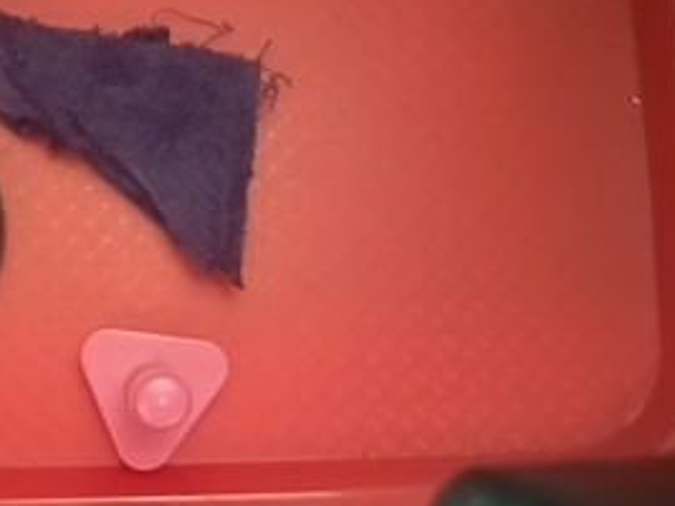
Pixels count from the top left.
What's the depth to pixel 365,107? (Unit: millimetres) -> Approximately 306 mm.
What's the as-the-crow-flies distance from the bolt near 152,395 to pixel 365,107? (Unit: millimetres) -> Approximately 125 mm.
Compared with pixel 628,327, is pixel 6,125 farther from the camera? -> Nope.
